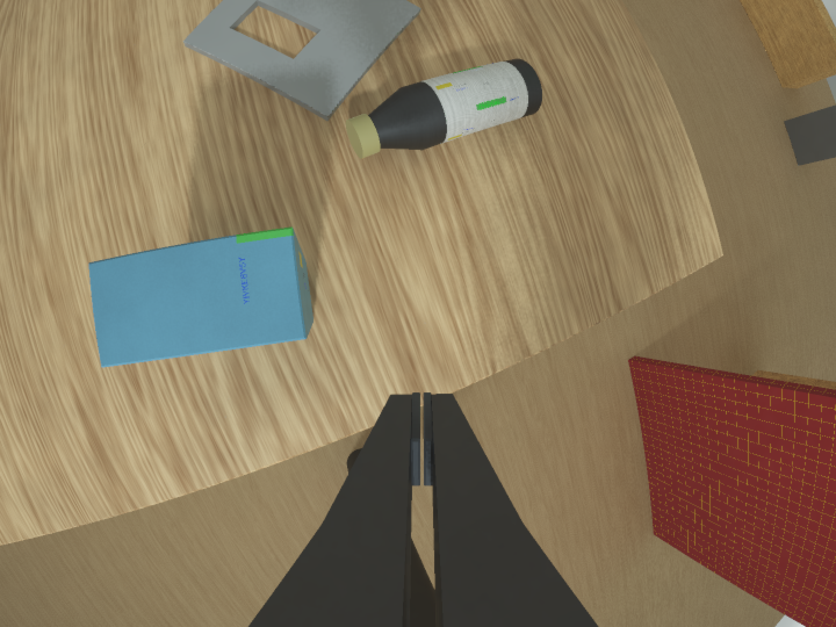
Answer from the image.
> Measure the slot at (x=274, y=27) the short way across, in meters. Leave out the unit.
0.04
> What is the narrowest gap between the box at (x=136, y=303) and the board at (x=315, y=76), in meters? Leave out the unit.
0.11
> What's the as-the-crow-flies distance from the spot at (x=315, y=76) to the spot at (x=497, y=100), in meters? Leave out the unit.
0.14
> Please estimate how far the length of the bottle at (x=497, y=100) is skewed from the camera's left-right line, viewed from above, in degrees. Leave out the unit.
26
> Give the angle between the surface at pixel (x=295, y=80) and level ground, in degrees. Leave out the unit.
0
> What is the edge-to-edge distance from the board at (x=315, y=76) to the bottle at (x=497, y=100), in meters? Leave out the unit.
0.02
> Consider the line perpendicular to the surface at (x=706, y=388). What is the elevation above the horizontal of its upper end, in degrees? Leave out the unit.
0
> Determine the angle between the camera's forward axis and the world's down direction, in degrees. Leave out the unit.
14
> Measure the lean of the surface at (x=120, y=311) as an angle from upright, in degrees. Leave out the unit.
90
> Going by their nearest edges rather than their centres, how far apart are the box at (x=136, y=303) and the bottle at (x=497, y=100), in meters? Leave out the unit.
0.08
